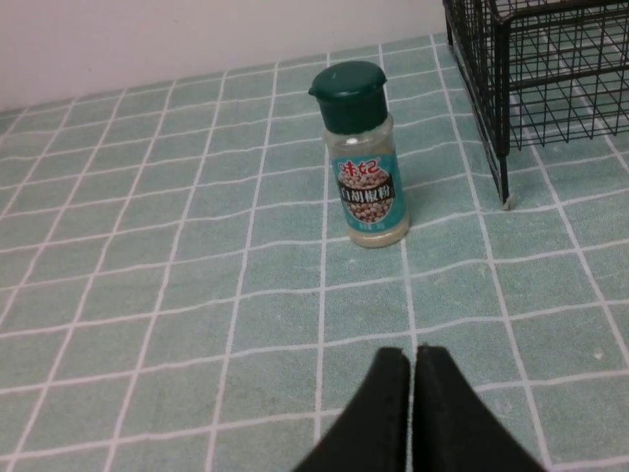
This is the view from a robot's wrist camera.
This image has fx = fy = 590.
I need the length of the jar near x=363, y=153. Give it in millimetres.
104 millimetres
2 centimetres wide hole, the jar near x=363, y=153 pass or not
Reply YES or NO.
NO
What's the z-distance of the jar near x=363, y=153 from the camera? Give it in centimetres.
30.3 centimetres
